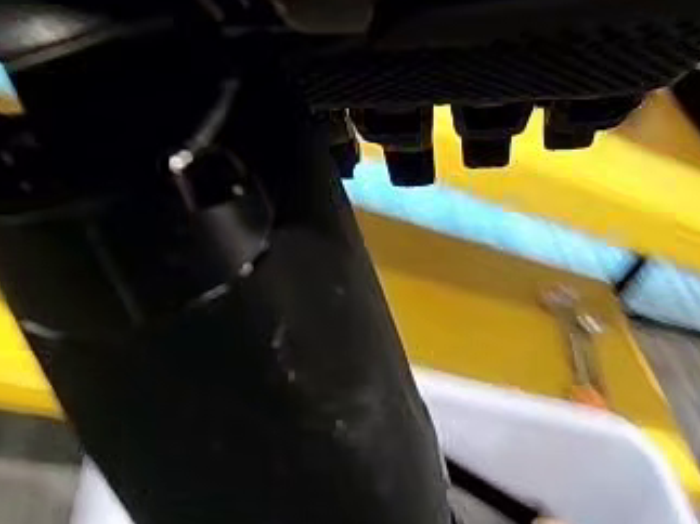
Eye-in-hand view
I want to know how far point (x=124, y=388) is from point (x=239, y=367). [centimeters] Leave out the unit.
1.1
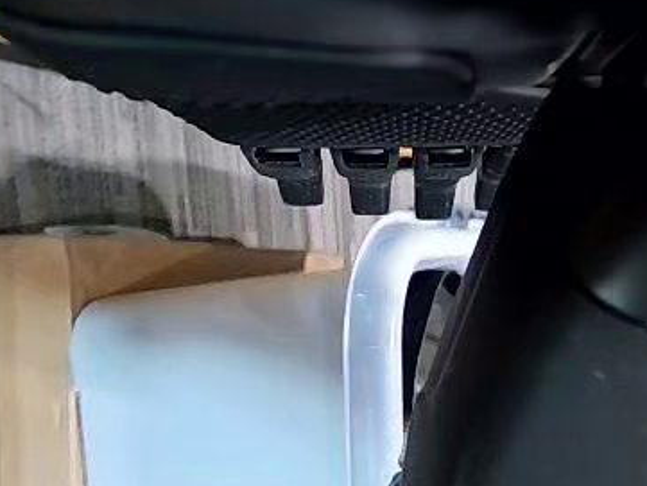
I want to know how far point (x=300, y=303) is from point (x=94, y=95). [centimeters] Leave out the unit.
47.5
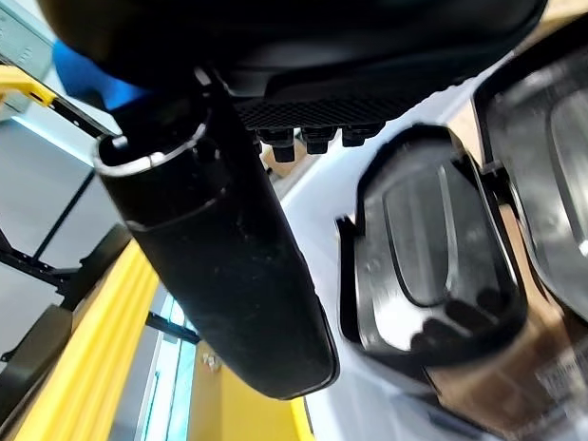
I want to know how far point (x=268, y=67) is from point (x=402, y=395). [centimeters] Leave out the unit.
26.2
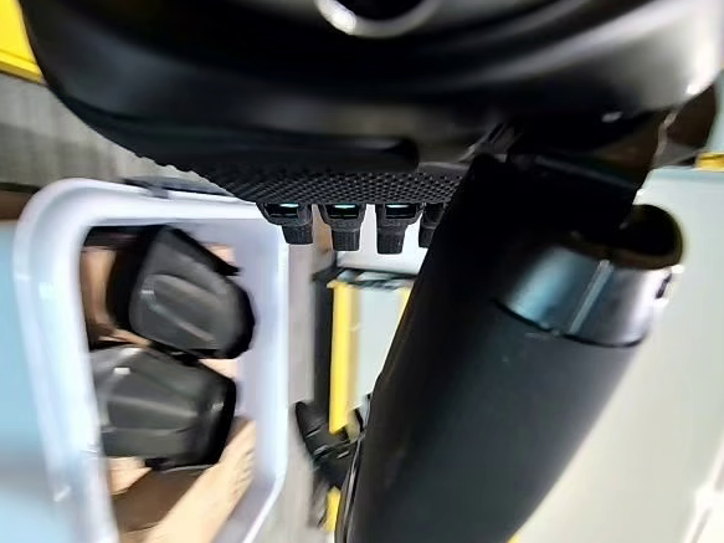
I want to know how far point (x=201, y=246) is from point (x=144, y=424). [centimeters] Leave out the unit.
23.8
